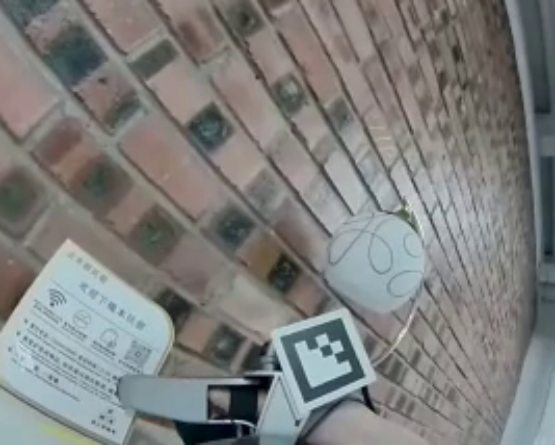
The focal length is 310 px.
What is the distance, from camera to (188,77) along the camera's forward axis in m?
0.35

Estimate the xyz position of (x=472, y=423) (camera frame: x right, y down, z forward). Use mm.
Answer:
(876, 988, 1113)

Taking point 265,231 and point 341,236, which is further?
point 265,231

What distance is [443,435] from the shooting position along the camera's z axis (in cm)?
87.4

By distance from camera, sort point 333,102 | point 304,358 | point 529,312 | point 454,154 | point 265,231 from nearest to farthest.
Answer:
point 304,358 < point 265,231 < point 333,102 < point 454,154 < point 529,312

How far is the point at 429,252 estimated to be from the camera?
0.69m

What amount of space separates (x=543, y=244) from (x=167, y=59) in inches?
110.32

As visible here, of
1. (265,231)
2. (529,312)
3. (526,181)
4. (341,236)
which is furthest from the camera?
(529,312)

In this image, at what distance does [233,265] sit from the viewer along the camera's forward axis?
0.40 m

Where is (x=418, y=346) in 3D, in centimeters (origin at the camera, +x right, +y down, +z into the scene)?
(33.9, 31.4, 69.3)

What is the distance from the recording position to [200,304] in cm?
37.6

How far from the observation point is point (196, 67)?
35.8cm

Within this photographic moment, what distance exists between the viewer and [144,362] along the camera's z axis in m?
0.26

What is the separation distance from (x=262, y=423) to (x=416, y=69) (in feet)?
2.25

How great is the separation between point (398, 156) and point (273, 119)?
286 mm

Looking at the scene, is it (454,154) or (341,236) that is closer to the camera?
(341,236)

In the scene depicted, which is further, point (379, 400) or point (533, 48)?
point (533, 48)

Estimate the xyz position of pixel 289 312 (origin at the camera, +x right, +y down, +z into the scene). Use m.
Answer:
(0.013, 0.128, 0.451)

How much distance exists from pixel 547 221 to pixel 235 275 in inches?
101.47

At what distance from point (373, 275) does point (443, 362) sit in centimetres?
70.8

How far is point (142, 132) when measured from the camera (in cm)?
33.3

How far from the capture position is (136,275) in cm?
33.5

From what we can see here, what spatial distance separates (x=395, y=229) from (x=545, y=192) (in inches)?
88.41
